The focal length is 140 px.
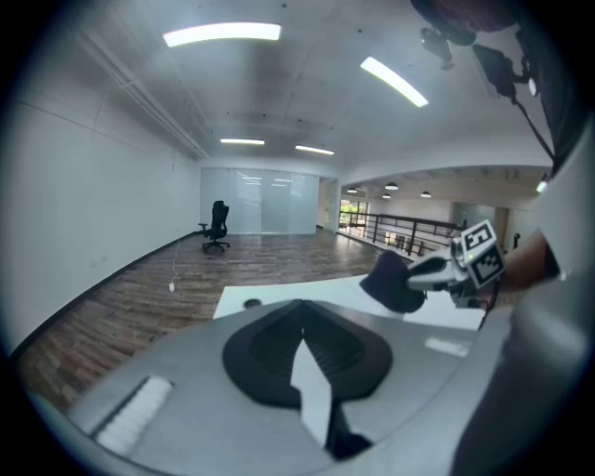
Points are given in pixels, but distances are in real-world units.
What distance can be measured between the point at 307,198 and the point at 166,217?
4103 millimetres

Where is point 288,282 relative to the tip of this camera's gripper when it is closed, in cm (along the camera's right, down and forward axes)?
(-12.4, 61.9, 175.8)

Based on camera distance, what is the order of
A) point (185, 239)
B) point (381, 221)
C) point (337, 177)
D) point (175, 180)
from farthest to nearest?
1. point (337, 177)
2. point (381, 221)
3. point (185, 239)
4. point (175, 180)

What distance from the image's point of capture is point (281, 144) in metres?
4.18

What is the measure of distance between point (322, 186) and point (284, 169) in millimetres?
1970

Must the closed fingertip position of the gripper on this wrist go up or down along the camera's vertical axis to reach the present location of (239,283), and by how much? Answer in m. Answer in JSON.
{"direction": "down", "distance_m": 0.612}

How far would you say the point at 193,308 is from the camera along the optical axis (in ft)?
3.80

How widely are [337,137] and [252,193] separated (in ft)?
10.80

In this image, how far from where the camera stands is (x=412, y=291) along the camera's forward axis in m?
0.21

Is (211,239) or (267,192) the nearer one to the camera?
(211,239)

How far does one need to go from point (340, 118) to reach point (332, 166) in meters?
1.93

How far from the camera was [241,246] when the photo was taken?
3134mm

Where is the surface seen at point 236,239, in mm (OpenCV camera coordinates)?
(-1674, 163, 3700)

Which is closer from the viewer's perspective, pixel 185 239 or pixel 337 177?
pixel 185 239

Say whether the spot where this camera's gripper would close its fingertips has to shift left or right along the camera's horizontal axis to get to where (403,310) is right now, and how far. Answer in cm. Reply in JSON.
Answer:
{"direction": "right", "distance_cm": 20.3}

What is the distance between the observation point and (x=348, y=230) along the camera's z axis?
509.1 cm

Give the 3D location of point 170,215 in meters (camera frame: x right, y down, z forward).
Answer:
(-2.960, -0.429, 2.611)

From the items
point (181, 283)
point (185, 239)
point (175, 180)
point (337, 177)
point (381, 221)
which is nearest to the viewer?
point (181, 283)

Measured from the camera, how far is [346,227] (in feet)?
16.65

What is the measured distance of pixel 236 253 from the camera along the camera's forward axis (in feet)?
8.91

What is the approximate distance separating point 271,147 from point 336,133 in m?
2.08

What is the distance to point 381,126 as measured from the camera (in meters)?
2.77

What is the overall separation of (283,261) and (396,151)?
3.60m

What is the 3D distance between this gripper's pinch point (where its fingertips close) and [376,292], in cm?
21.6

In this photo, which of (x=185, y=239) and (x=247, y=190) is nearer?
(x=185, y=239)

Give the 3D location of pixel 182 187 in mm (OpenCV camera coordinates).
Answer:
(-3023, -1224, 3002)

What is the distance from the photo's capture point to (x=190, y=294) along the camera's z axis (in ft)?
4.41
